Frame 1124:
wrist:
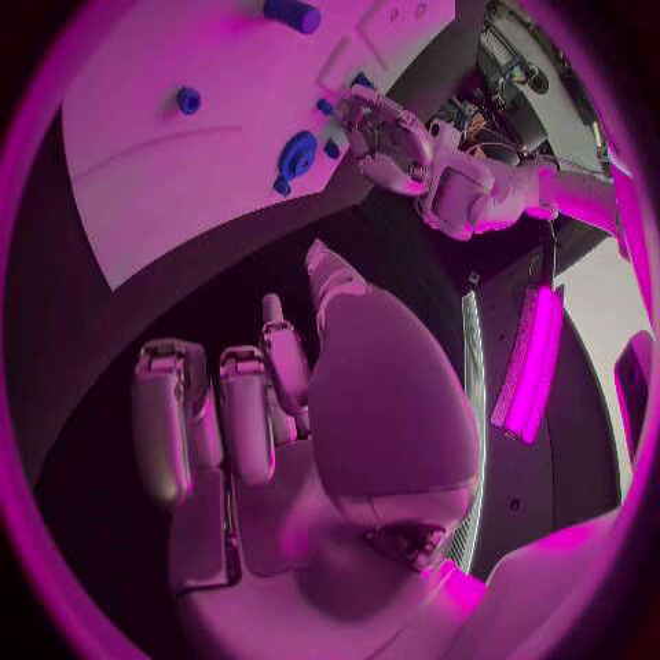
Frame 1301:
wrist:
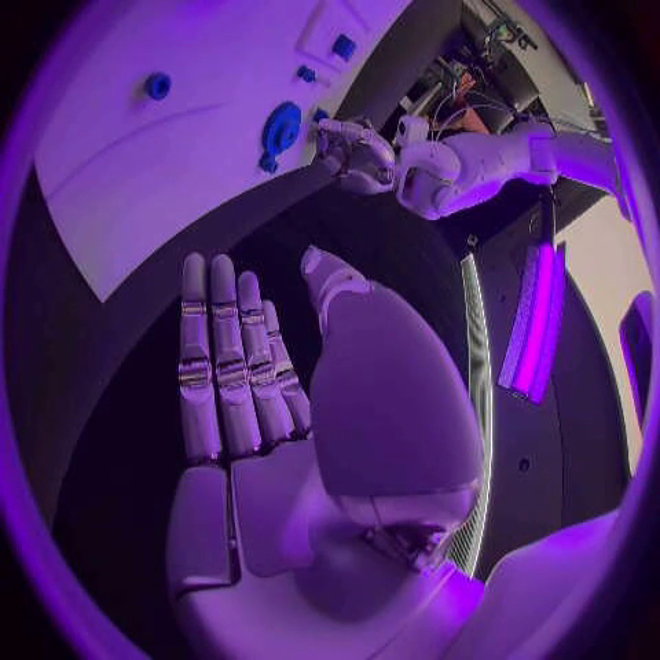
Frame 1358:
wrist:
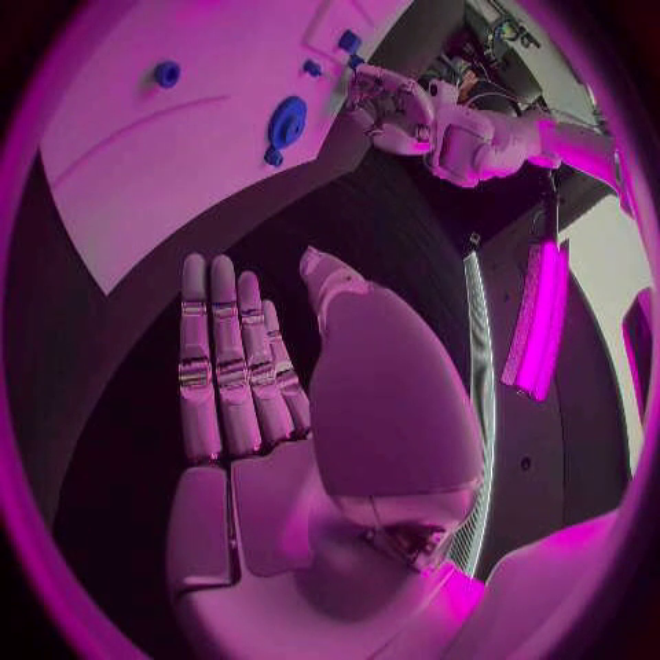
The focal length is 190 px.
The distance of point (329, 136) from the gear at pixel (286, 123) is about 20cm.
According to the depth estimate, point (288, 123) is 17cm from the camera.
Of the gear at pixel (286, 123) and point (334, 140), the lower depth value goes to the gear at pixel (286, 123).
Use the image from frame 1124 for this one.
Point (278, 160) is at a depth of 20cm.
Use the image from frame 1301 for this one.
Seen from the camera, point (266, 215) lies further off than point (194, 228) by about 16cm.
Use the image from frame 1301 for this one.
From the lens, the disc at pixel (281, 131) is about 17cm away.
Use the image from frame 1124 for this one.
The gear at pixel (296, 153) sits 19cm from the camera.
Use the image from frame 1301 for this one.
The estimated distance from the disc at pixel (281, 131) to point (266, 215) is 20cm.
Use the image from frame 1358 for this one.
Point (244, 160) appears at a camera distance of 18cm.
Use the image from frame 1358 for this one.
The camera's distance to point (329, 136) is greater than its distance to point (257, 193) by 4cm.
